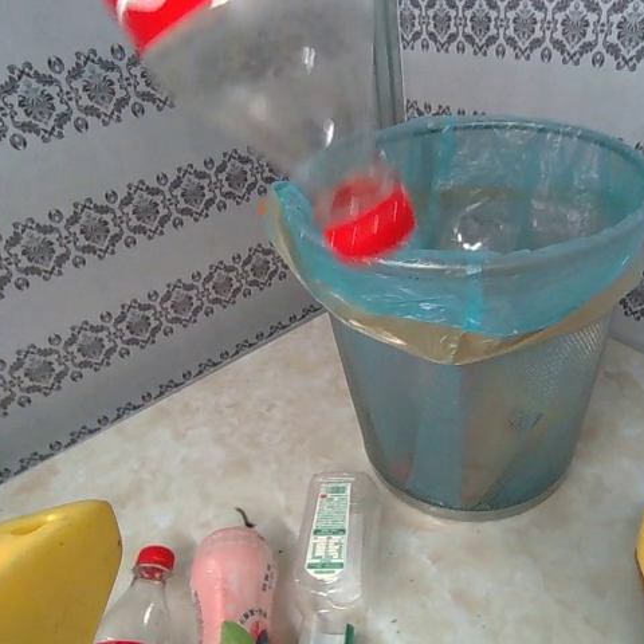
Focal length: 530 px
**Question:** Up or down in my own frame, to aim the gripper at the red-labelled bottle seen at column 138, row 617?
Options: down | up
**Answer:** down

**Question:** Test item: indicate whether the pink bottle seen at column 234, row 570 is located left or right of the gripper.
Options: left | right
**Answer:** left

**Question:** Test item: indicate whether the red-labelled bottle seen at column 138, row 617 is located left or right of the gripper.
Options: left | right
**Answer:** left

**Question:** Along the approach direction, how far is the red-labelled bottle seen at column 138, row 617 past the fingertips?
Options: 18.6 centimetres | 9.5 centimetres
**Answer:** 18.6 centimetres

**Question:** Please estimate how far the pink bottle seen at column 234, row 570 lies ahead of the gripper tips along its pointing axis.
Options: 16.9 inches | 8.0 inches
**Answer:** 8.0 inches

